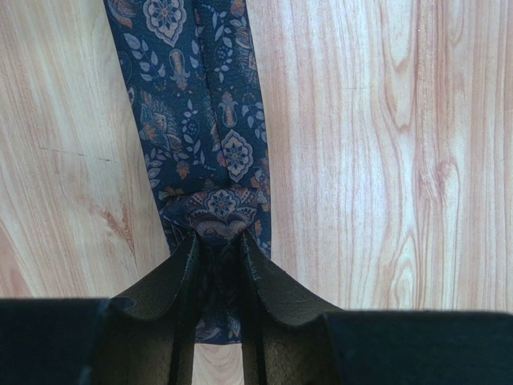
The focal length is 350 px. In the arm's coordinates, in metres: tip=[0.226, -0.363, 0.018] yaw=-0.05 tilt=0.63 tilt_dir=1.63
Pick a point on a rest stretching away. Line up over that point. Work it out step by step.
Rest stretching away: pixel (197, 96)
Where the gripper would land: (220, 240)
Offset right in the image: about -0.009 m
Offset up in the image: about 0.060 m
Image right, in the arm's axes = (cos(yaw), sin(yaw)) = (cos(-0.05), sin(-0.05)) = (0.999, -0.050)
Image up, in the arm's axes = (-sin(yaw), cos(yaw)) = (0.050, 0.999)
Move = offset right * image right + offset up * image up = -0.009 * (0.999, -0.050) + 0.060 * (0.050, 0.999) = (-0.006, 0.060) m
New position = tip + move = (0.226, -0.363) + (-0.006, 0.060) = (0.220, -0.303) m
Length of the move = sqrt((-0.006)^2 + 0.060^2) = 0.060 m
Lined up already (within 0.02 m)? 0.060 >= 0.02, so no
